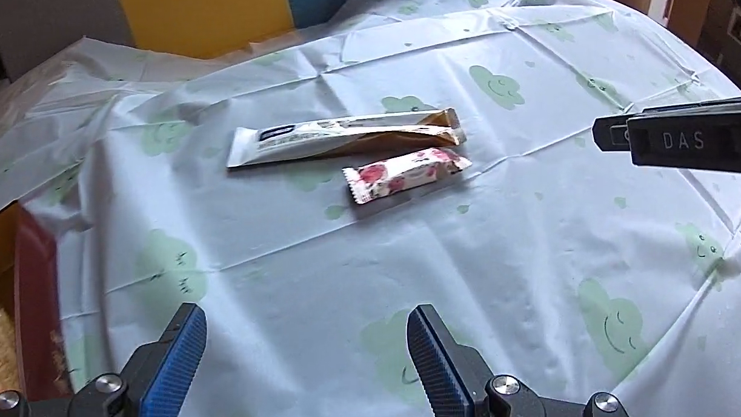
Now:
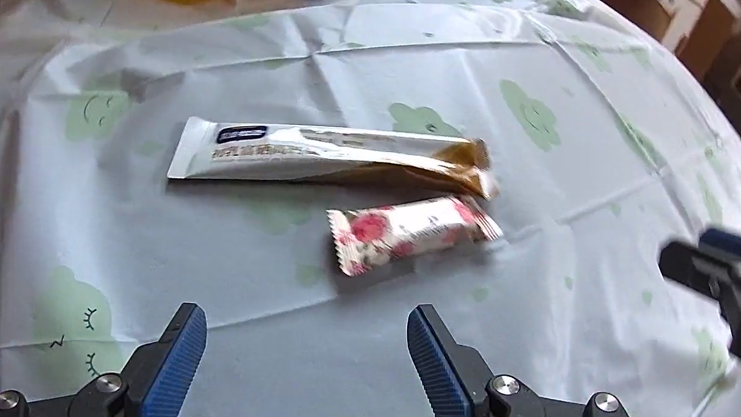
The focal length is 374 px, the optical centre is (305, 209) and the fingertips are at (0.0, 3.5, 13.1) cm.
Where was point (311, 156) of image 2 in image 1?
[327, 136]
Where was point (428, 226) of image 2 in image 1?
[414, 166]
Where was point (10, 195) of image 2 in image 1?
[105, 195]
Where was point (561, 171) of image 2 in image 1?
[526, 122]
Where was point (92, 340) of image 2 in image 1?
[184, 270]
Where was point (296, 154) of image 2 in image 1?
[316, 136]
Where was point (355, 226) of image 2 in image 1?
[363, 175]
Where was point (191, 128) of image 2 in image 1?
[239, 135]
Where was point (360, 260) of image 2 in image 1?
[368, 193]
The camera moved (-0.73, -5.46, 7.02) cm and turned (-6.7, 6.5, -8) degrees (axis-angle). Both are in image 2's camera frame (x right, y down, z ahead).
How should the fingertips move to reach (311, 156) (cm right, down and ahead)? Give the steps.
In image 1: (327, 136)
Lens distortion: small
Without the rotation = (327, 136) rotated by (6.7, -6.5, 8) degrees = (298, 91)
Shift in y = 91 - 156 = -65 px
Pixels from centre = 91 - 209 = -118 px
Depth = (focal length × move down - pixels from centre × move ahead) / shift = (374 × (-5.46) - (-118) × 7.02) / (-65) = (-2042.04 - (-828.36)) / (-65) = -1213.68 / (-65) = 18.7 cm
Right of the camera = (x - centre x) × depth / focal length = (311 - 305) × 18.7 / 374 = 0.3 cm
Down from the camera = (y - centre y) × depth / focal length = (156 - 209) × 18.7 / 374 = -2.6 cm
From the fingertips = (right, down, depth) - fingertips = (0.3, -2.6, 18.7) - (0.0, 3.5, 13.1) = (0.3, -6.1, 5.6) cm
Would the fingertips close on that exact spot? no
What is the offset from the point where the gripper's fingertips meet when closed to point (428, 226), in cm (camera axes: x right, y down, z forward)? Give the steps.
In image 1: (414, 166)
Lens distortion: small
Without the rotation = (414, 166) rotated by (6.7, -6.5, 8) degrees = (379, 135)
Shift in y = 135 - 226 = -91 px
Pixels from centre = 135 - 209 = -74 px
Depth = (focal length × move down - pixels from centre × move ahead) / shift = (374 × (-5.46) - (-74) × 7.02) / (-91) = (-2042.04 - (-519.48)) / (-91) = -1522.56 / (-91) = 16.7 cm
Right of the camera ≈ 5.7 cm
Down from the camera ≈ 0.8 cm
From the fingertips = (right, down, depth) - fingertips = (5.7, 0.8, 16.7) - (0.0, 3.5, 13.1) = (5.7, -2.7, 3.6) cm
Would the fingertips close on that exact spot? no
